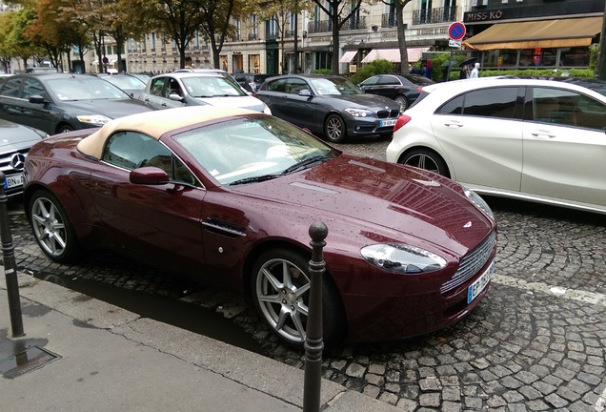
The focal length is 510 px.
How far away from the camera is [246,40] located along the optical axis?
172ft

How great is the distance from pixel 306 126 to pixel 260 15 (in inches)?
825

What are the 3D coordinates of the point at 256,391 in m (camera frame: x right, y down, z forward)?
(-0.25, 0.99, 2.71)

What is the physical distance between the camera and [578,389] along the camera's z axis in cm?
279

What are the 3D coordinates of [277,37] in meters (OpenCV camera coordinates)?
(-2.42, -16.13, 48.78)

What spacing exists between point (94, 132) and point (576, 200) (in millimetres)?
5106

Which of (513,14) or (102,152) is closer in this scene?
(102,152)

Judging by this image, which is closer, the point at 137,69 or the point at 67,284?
the point at 67,284

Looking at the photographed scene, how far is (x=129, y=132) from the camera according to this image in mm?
4266

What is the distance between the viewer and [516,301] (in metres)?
3.83

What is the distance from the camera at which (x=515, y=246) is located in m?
5.03

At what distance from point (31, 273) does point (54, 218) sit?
21.3 inches

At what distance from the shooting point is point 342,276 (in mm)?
2916

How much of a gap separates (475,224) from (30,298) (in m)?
3.35

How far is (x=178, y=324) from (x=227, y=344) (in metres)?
0.68

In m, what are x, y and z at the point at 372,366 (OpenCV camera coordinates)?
(0.42, 0.98, 3.10)

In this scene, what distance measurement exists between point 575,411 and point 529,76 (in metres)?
4.67

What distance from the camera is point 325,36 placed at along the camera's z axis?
4347 cm

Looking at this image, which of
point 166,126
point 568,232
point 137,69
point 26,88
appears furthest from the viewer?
point 137,69

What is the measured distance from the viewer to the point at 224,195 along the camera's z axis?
138 inches

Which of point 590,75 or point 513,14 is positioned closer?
point 590,75

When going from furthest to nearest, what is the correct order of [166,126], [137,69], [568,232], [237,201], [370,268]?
[137,69] → [568,232] → [166,126] → [237,201] → [370,268]

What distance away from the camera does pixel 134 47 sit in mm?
68750
